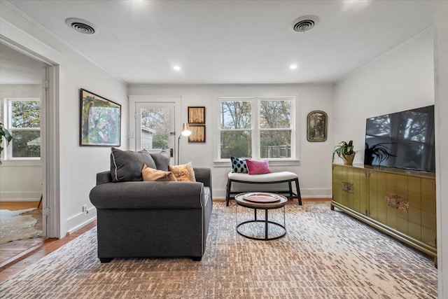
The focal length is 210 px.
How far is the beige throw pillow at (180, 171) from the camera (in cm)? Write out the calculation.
Opposite edges: (169, 170), (194, 170)
Actual size ≈ 33.4 cm
Apparent size = 194 − 169 = 25 px
Distance = focal length × actual size ÷ apparent size = 210 × 33.4 ÷ 25 = 280.6 cm
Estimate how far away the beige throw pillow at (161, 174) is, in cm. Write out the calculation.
Opposite edges: (142, 176), (174, 176)
Actual size ≈ 32.5 cm
Apparent size = 174 − 142 = 32 px
Distance = focal length × actual size ÷ apparent size = 210 × 32.5 ÷ 32 = 213.3 cm
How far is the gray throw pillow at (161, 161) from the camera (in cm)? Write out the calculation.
Opposite edges: (165, 149), (165, 171)
Actual size ≈ 28.8 cm
Apparent size = 171 − 149 = 22 px
Distance = focal length × actual size ÷ apparent size = 210 × 28.8 ÷ 22 = 274.9 cm
